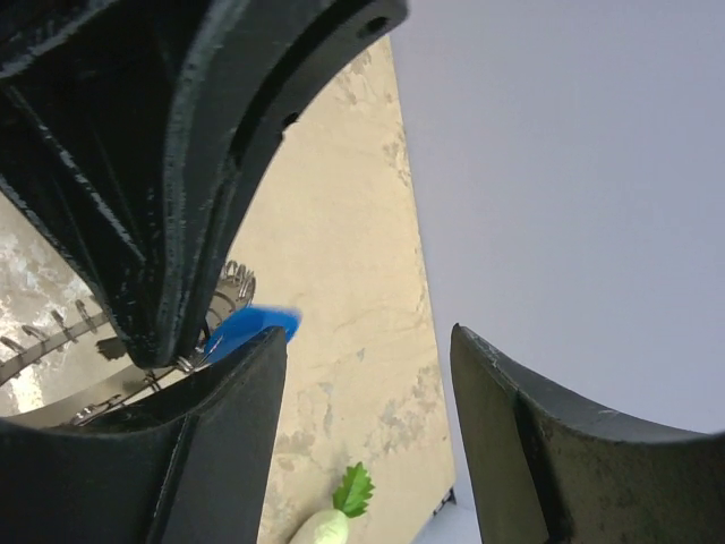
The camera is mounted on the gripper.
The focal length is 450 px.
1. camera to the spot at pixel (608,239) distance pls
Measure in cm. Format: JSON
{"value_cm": 53.8}
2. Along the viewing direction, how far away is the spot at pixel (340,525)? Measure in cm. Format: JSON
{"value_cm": 49.6}
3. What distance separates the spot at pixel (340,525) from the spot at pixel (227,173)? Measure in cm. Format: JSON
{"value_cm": 49.0}
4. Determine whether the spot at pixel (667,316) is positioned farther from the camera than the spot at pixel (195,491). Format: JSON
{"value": true}
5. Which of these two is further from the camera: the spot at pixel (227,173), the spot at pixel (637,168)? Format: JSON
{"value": "spot at pixel (637,168)"}
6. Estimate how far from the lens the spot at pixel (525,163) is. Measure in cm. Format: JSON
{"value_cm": 57.0}
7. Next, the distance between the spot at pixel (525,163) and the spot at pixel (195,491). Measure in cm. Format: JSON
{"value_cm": 57.6}
